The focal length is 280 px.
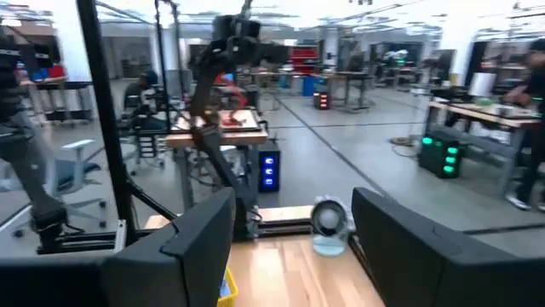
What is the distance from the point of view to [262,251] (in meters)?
0.89

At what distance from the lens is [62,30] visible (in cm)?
448.2

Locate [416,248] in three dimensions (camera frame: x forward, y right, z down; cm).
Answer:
(6.8, 3.6, 2.4)

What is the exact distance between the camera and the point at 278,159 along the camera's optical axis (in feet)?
9.42

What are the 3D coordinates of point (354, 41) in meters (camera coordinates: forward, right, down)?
(5.518, 1.665, -2.197)

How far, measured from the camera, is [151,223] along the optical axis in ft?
3.28

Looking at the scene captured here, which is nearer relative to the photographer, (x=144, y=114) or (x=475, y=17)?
(x=144, y=114)

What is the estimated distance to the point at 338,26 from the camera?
5415 millimetres

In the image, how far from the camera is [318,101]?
6435mm

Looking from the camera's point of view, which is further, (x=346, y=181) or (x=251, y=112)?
(x=346, y=181)

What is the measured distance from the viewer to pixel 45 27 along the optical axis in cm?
445.4

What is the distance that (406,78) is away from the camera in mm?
5671

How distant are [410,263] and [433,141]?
12.895ft

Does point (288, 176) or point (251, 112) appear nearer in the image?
point (251, 112)

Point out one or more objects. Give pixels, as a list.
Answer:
- cord [328, 223]

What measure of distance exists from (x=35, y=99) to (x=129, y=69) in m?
1.59

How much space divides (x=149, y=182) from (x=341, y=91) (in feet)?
15.55

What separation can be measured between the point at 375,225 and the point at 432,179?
377.1cm
